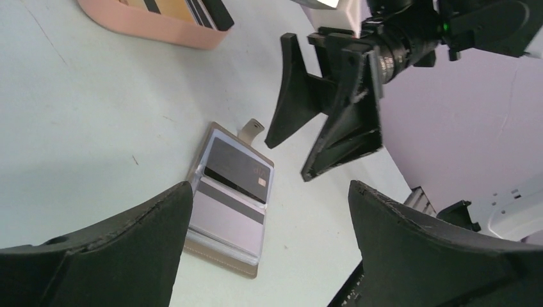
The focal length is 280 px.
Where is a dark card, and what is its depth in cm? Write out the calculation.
Location: (232, 169)
Endpoints: (208, 155), (268, 184)
Span in pixels = sqrt((268 - 208)^2 + (184 - 155)^2) = 67 px
Physical span: about 8.3 cm
Depth = focal length * physical span / span in pixels = 280 * 8.3 / 67 = 34.7 cm
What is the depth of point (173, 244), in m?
0.120
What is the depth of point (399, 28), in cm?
26.4
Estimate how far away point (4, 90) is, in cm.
21.4
